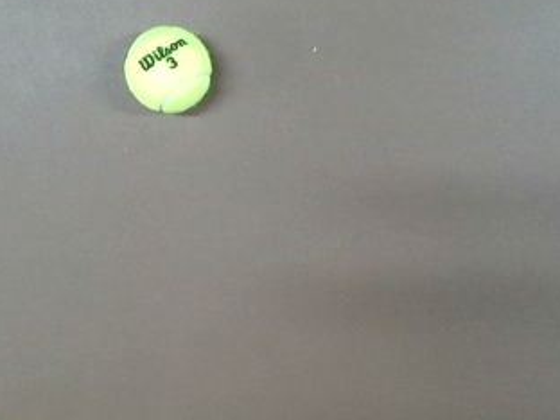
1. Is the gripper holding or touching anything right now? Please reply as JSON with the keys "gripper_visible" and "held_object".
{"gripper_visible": false, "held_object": null}
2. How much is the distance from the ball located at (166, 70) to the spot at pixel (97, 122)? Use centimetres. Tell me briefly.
My estimate is 10.1 centimeters.
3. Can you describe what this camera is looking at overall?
The view shows a mostly bare, plain grey surface with a yellow-green Wilson tennis ball resting near the upper left. There are soft, darker shadowy patches toward the right side and a couple of tiny specks on the surface.
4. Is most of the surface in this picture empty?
Yes, mostly empty.
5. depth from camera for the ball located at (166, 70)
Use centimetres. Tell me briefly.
Its depth is about 53.2 centimeters.
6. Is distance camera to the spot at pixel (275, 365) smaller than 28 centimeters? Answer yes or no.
No
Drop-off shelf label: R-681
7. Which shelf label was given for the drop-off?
R-681
